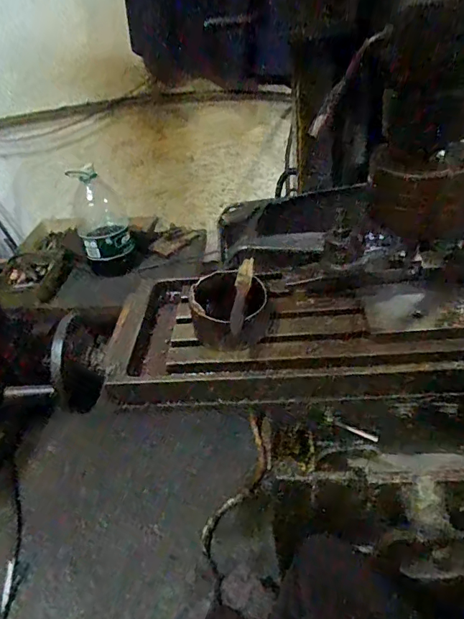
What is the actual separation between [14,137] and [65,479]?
1.287 metres

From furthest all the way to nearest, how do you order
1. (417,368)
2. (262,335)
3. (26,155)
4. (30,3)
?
(26,155)
(30,3)
(262,335)
(417,368)

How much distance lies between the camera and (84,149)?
1.724 meters

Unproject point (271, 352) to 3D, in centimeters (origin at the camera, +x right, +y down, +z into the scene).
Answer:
(5.3, 5.8, 59.1)

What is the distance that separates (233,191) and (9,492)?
135.5 cm

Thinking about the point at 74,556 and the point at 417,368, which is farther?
the point at 74,556

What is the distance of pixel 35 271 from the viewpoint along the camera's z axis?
1534 millimetres

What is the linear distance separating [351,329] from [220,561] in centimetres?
98.5

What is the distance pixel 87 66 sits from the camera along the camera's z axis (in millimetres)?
1533

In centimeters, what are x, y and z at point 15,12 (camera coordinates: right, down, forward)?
(-68.2, -93.6, 140.3)

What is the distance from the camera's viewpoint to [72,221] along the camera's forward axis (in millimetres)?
1825

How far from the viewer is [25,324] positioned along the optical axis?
1.534 meters

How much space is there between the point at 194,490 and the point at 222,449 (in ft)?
0.485

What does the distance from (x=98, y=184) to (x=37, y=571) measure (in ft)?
3.771

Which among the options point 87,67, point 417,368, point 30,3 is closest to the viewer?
point 417,368

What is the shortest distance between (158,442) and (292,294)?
936mm

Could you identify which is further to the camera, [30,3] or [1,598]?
[30,3]

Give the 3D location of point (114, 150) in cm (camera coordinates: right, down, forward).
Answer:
(-45.0, -60.9, 170.6)

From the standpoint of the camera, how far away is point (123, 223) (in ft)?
5.201

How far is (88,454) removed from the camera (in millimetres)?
1456

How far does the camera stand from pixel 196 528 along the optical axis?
1318mm

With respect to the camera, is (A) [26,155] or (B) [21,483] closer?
(B) [21,483]

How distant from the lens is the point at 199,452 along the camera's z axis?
143.0cm
